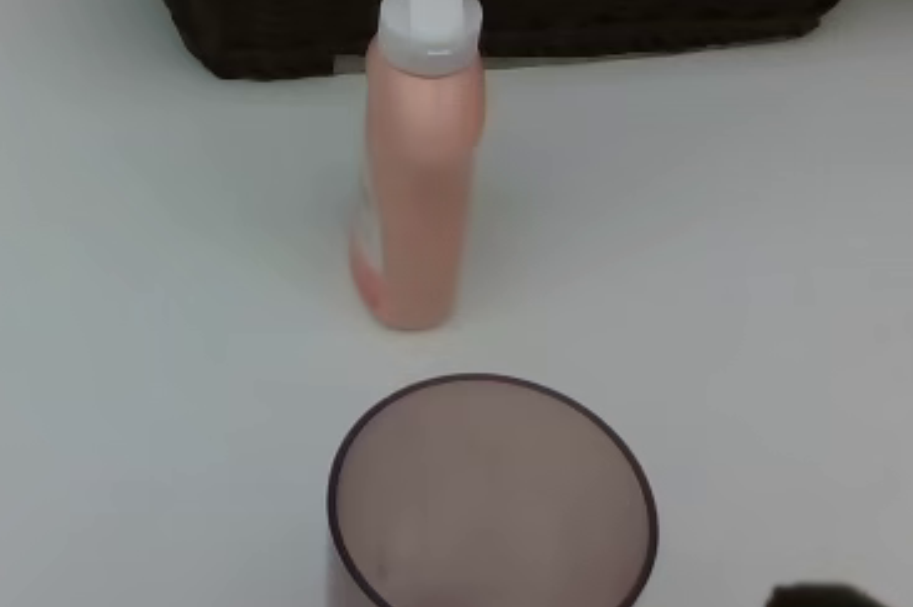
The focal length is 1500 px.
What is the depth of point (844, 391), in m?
0.46
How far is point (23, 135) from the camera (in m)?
0.53
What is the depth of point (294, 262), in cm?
48.9
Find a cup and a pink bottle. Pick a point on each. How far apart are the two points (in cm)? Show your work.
Cup: pixel (491, 513), depth ≈ 36.9 cm
Pink bottle: pixel (424, 68), depth ≈ 40.7 cm
Offset across the image ≈ 11.5 cm
Depth offset = 40.7 - 36.9 = 3.8 cm
Straight-line distance = √(offset across the image² + depth offset²) = √(11.5² + 3.8²) = 12.1 cm
